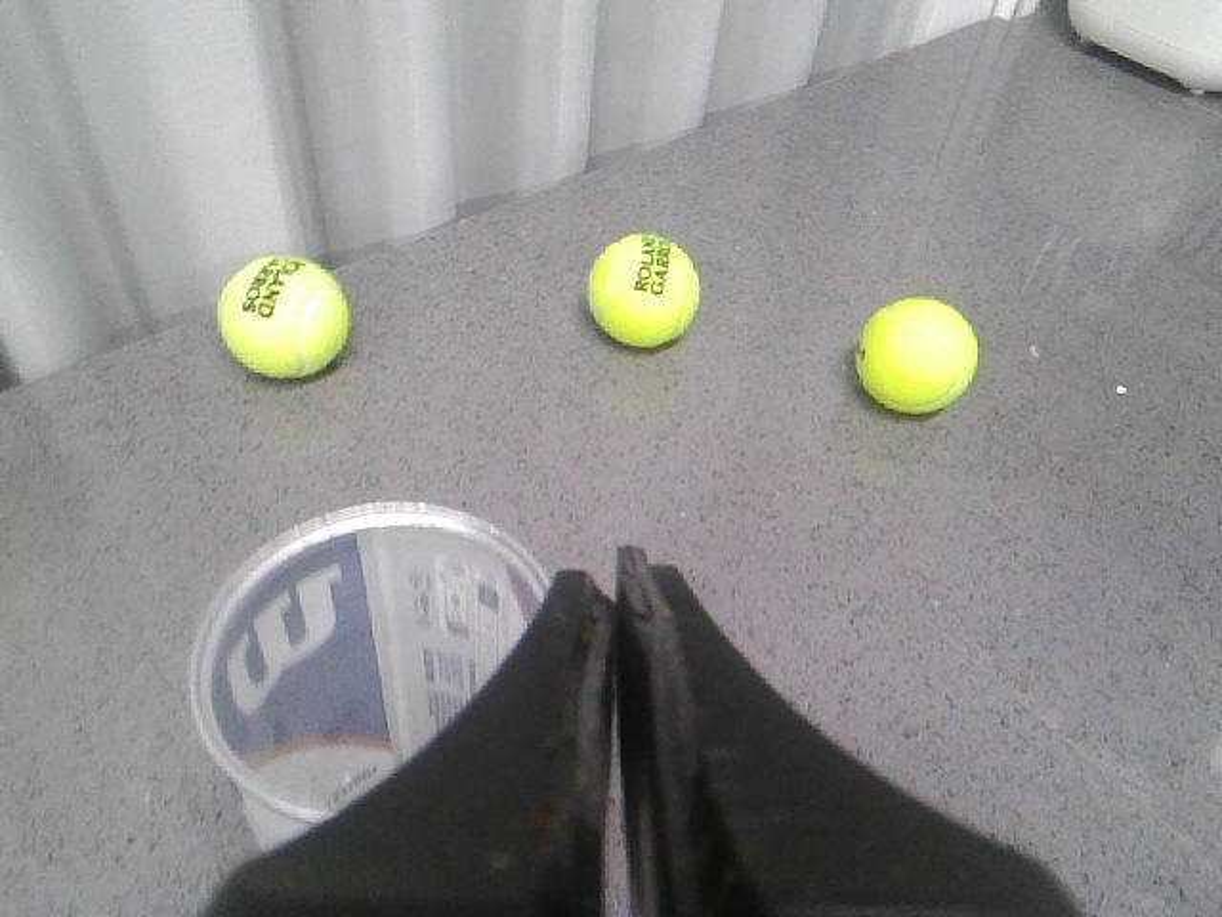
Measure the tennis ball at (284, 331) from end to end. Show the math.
Actual size ≈ 6.7 cm
Endpoints: (284, 255), (284, 377)
Size in pixels = 377 − 255 = 122 px
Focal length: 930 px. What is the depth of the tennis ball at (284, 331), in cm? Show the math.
Distance from the camera = focal length × actual size ÷ size in pixels = 930 × 6.7 ÷ 122 = 51.1 cm
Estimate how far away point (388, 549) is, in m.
0.23
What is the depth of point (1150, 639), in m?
0.46
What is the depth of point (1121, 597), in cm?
47.7
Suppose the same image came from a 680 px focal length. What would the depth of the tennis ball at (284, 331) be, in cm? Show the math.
Distance from the camera = focal length × actual size ÷ size in pixels = 680 × 6.7 ÷ 122 = 37.3 cm
